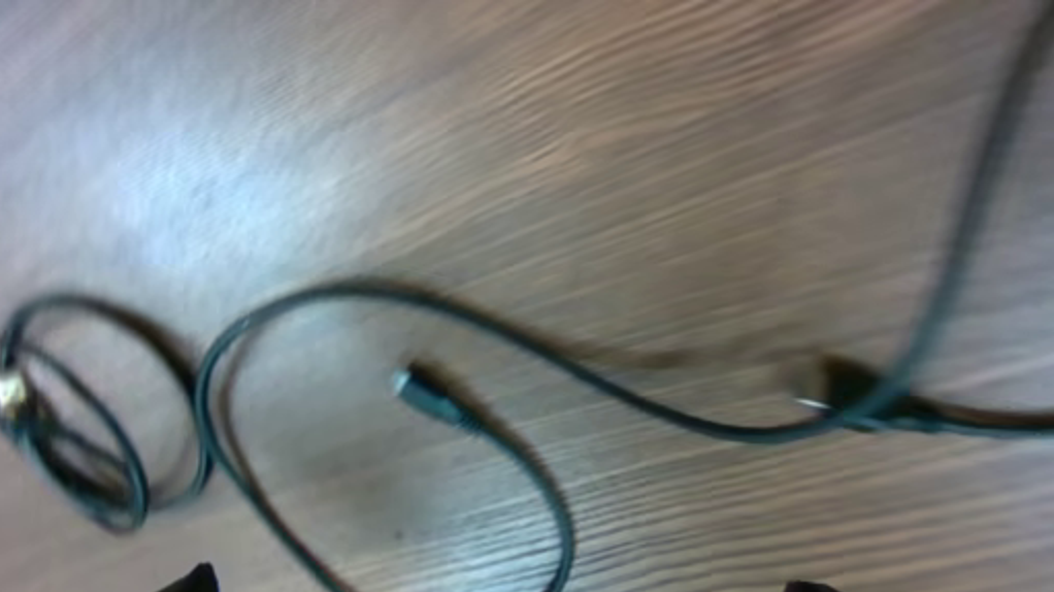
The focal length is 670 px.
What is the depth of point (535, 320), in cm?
26.9
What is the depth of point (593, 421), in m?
0.279
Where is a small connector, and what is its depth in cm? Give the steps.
Pixel: (423, 392)
Opposite edges: (396, 372), (480, 428)
Span in pixels = √((480 − 396)² + (428 − 372)²) = 101 px
Physical span ≈ 4.4 cm
Distance = focal length × physical span ÷ span in pixels = 670 × 4.4 ÷ 101 = 29.2 cm
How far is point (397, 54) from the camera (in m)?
0.243
